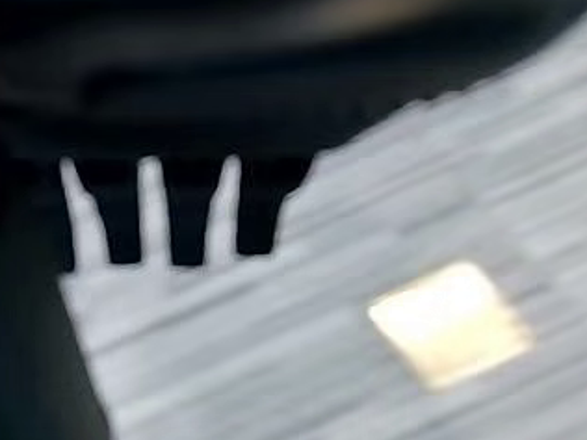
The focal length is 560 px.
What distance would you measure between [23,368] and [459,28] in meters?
0.067

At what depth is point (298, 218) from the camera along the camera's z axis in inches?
30.05

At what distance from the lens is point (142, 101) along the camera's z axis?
62mm

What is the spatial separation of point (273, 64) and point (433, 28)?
1.6 cm

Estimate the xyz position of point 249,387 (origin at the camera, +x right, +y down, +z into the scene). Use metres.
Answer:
(-0.051, 0.197, 0.656)

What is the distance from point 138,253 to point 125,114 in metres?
0.072

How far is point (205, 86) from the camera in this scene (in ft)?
0.199

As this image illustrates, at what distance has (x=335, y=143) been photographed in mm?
81

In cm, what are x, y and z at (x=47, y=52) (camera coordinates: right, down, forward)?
(-2.4, -1.6, 5.3)

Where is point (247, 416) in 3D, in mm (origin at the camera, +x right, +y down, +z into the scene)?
(-52, 227, 638)

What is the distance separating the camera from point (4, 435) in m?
0.070

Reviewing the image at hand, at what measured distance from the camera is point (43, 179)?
8.7 centimetres

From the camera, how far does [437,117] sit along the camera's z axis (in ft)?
2.730

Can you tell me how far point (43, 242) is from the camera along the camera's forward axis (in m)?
0.078

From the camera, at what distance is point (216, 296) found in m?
0.712
